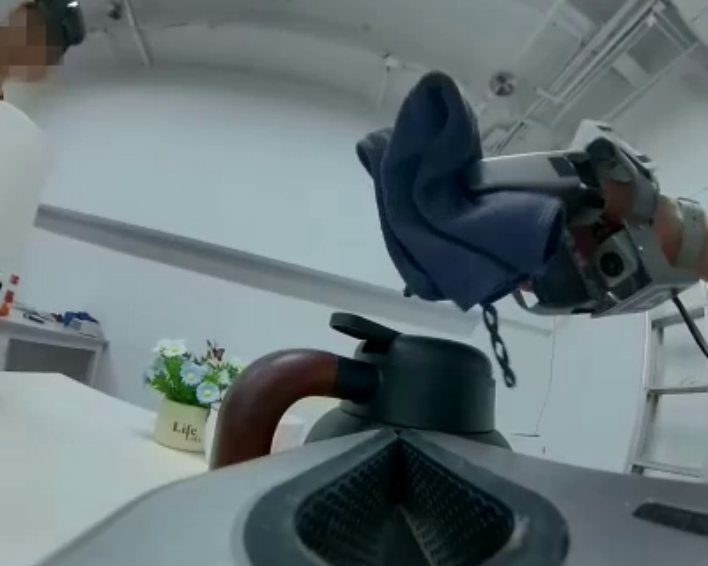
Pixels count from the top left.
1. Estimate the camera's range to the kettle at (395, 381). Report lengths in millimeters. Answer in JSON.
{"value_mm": 130}
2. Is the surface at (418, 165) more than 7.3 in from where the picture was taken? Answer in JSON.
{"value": false}
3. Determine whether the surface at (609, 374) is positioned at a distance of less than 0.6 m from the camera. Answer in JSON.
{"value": false}
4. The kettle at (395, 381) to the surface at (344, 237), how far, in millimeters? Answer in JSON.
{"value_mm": 1642}
